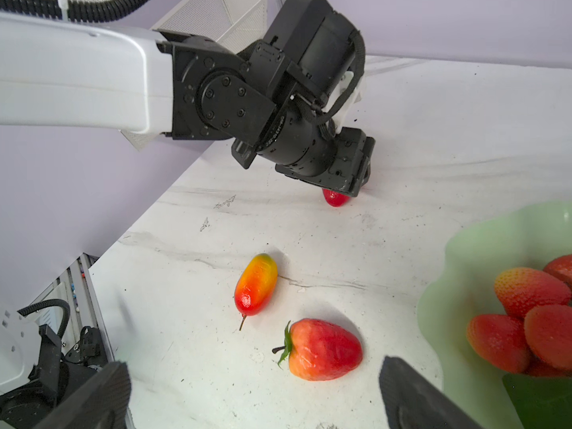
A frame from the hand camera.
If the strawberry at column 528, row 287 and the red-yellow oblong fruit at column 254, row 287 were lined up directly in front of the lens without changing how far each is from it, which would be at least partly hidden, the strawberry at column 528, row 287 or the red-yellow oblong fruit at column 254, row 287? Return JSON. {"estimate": "the red-yellow oblong fruit"}
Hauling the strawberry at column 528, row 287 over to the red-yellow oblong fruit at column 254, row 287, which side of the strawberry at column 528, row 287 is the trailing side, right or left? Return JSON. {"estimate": "right"}
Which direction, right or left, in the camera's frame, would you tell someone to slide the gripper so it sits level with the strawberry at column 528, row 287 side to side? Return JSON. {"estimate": "right"}
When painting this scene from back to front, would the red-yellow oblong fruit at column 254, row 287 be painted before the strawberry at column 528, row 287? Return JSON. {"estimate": "yes"}
